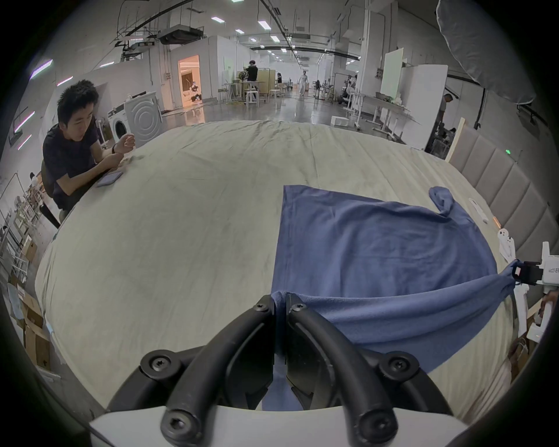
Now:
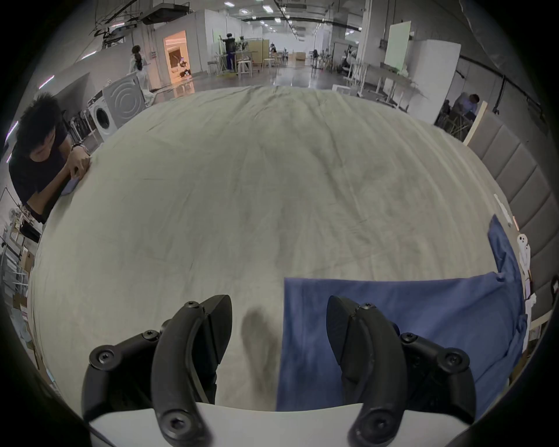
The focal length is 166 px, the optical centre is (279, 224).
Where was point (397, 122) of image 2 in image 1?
[374, 147]
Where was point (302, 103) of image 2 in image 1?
[298, 137]
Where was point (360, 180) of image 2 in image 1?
[328, 184]
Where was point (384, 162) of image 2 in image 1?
[349, 175]
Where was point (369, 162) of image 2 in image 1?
[337, 175]
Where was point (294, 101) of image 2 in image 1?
[292, 135]
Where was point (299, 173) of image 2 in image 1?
[290, 180]
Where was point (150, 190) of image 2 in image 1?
[196, 184]
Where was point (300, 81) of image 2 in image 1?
[303, 112]
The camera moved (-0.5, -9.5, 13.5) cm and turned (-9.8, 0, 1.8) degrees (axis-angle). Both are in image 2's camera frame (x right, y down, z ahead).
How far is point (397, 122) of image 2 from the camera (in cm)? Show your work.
Same point in image 1: (374, 147)
Lens distortion: too large to triangulate
Depth ≈ 40.8 cm
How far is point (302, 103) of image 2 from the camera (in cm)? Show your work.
Same point in image 1: (298, 137)
Lens distortion: too large to triangulate
Depth ≈ 39.6 cm
